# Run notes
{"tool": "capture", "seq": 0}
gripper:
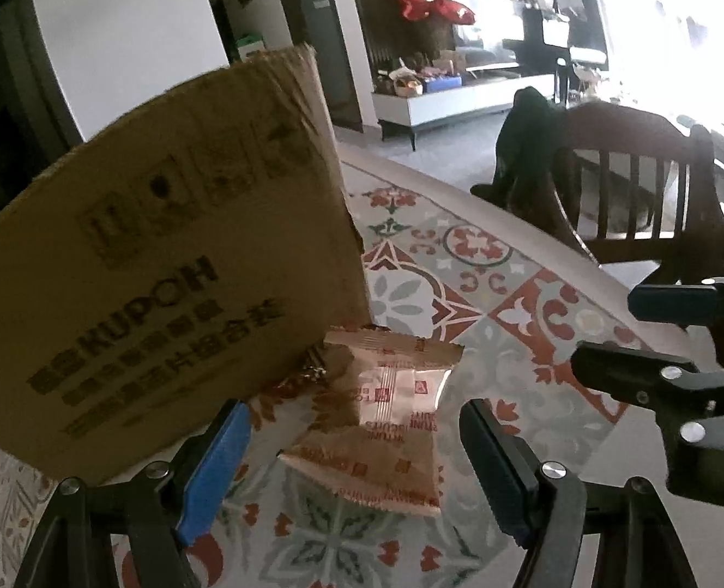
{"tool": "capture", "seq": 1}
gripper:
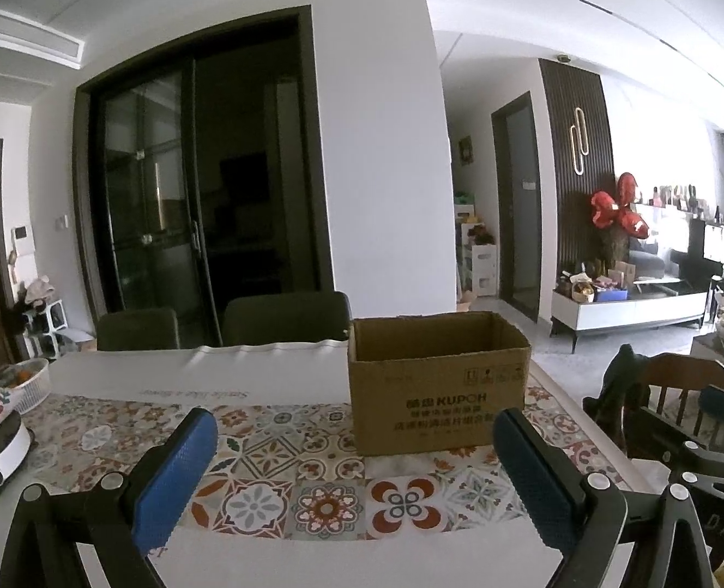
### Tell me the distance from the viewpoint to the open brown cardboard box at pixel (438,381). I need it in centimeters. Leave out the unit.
37.9

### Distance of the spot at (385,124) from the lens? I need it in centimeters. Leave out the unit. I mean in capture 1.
140.2

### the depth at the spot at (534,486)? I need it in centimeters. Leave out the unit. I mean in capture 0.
6.3

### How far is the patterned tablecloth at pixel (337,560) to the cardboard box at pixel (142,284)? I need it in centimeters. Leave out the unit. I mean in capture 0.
13.4

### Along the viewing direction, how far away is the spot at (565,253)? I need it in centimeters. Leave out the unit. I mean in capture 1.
229.8

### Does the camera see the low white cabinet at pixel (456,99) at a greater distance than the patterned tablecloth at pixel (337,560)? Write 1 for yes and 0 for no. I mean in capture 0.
1

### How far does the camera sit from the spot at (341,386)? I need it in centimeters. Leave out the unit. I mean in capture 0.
13.5

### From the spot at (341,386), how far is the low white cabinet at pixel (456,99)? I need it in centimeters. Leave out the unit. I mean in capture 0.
240.6

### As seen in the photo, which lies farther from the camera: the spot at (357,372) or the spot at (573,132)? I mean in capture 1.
spot at (573,132)

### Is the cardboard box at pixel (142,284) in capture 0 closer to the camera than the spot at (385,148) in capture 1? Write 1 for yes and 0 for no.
1

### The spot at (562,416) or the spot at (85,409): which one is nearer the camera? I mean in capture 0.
spot at (85,409)

